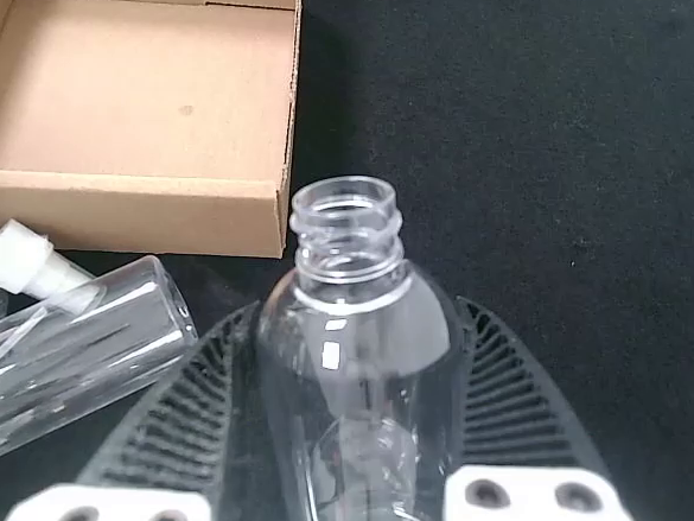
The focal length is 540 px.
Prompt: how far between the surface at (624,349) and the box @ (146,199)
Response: 18.8 cm.

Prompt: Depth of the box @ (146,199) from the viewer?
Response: 18.1 cm.

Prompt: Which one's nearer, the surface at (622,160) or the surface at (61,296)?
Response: The surface at (61,296).

